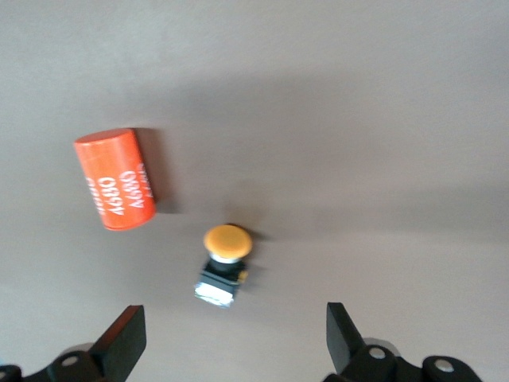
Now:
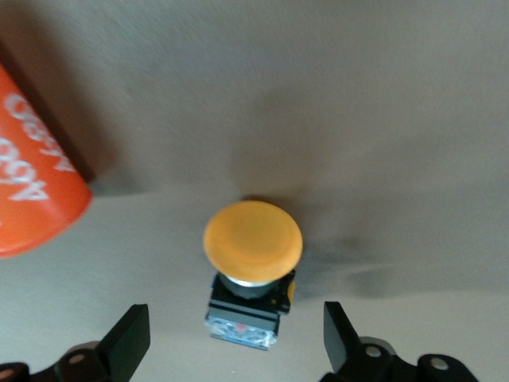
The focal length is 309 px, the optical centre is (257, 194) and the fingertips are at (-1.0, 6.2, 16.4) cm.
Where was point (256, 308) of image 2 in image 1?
[224, 277]
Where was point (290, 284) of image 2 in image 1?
[243, 271]
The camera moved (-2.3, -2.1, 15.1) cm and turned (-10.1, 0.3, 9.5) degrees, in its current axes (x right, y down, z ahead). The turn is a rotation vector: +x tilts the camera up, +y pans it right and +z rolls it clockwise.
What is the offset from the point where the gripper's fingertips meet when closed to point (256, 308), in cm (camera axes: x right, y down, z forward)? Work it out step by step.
Same point in image 1: (224, 277)
Lens distortion: small
With the camera's turn undone = (224, 277) rotated by (10.1, -0.3, -9.5) degrees = (233, 225)
Disparity in y = 225 − 308 = -83 px
Pixels from centre = 225 − 194 = 31 px
Depth = (focal length × move down − pixels from centre × move ahead) / disparity = (309 × (-2.1) − 31 × 15.1) / (-83) = (-648.9 − 468.1) / (-83) = -1117 / (-83) = 13.5 cm
Right of the camera = (x − centre x) × depth / focal length = (256 − 257) × 13.5 / 309 = 0.0 cm
Down from the camera = (y − centre y) × depth / focal length = (308 − 194) × 13.5 / 309 = 5.0 cm
Offset = (right, down, depth) − fingertips = (0.0, 5.0, 13.5) − (-1.0, 6.2, 16.4) = (1.0, -1.2, -2.9) cm
Between the fingers? maybe
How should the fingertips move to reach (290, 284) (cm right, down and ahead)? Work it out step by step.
Same point in image 1: (243, 271)
Lens distortion: small
With the camera's turn undone = (243, 271) rotated by (10.1, -0.3, -9.5) degrees = (250, 217)
Disparity in y = 217 − 284 = -67 px
Pixels from centre = 217 − 194 = 23 px
Depth = (focal length × move down − pixels from centre × move ahead) / disparity = (309 × (-2.1) − 23 × 15.1) / (-67) = (-648.9 − 347.3) / (-67) = -996.2 / (-67) = 14.9 cm
Right of the camera = (x − centre x) × depth / focal length = (290 − 257) × 14.9 / 309 = 1.6 cm
Down from the camera = (y − centre y) × depth / focal length = (284 − 194) × 14.9 / 309 = 4.3 cm
Offset = (right, down, depth) − fingertips = (1.6, 4.3, 14.9) − (-1.0, 6.2, 16.4) = (2.6, -1.9, -1.5) cm
Between the fingers? no
